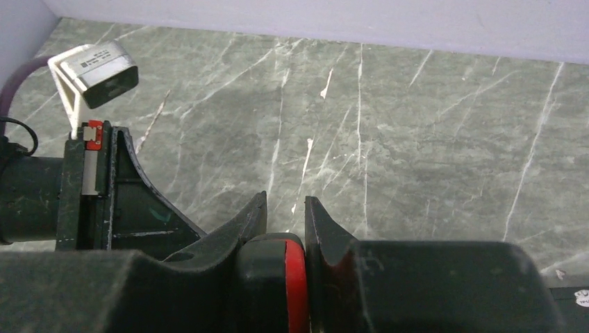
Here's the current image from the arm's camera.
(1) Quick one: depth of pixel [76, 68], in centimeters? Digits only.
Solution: 19.4
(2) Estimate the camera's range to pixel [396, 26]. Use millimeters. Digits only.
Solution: 389
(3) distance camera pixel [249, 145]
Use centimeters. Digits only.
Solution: 37.5
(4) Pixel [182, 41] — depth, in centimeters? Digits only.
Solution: 46.7
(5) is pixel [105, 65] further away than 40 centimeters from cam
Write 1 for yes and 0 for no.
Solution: 0
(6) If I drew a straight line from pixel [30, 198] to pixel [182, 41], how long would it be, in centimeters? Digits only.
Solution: 35.1
